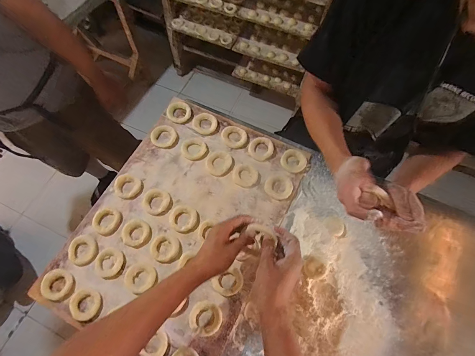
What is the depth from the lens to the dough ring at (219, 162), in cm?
73.1
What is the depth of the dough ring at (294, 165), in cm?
72.2
